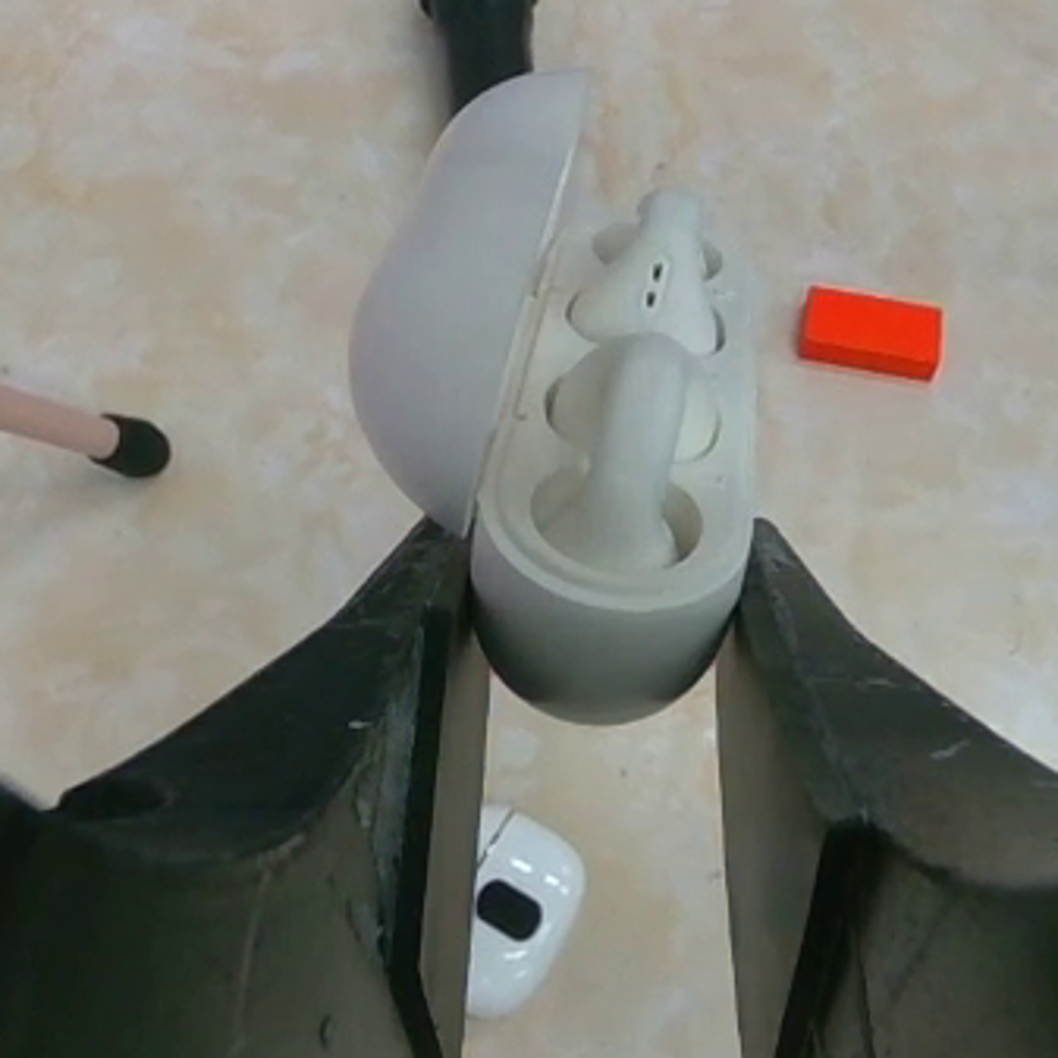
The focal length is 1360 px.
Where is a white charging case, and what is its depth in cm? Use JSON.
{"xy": [560, 368], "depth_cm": 12.4}
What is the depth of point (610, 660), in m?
0.112
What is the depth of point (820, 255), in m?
0.533
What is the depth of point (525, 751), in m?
0.422
